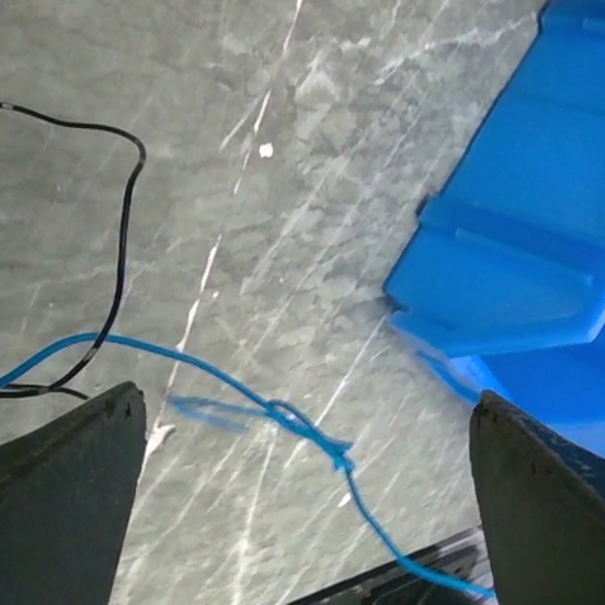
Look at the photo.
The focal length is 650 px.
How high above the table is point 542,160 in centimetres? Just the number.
4.6

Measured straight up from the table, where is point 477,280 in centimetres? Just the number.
5.1

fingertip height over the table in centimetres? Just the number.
10.8

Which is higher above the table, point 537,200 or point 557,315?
point 557,315

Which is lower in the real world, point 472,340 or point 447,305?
point 447,305

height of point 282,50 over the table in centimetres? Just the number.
0.0

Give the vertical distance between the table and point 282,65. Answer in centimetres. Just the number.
0.0

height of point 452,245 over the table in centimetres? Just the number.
2.7

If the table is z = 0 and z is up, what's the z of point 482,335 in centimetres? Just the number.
7.0

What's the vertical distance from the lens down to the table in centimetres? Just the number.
19.3

